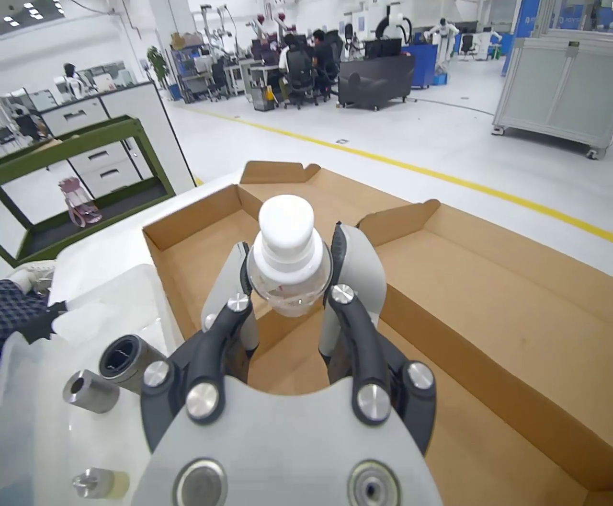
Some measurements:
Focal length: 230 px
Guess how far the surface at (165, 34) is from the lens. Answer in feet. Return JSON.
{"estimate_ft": 16.4}
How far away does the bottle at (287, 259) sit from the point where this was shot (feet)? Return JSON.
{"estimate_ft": 0.3}
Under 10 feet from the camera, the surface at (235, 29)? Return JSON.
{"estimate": false}
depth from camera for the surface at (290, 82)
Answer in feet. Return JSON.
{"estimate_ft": 13.0}
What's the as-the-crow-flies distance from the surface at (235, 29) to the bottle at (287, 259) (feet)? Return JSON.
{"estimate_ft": 24.9}
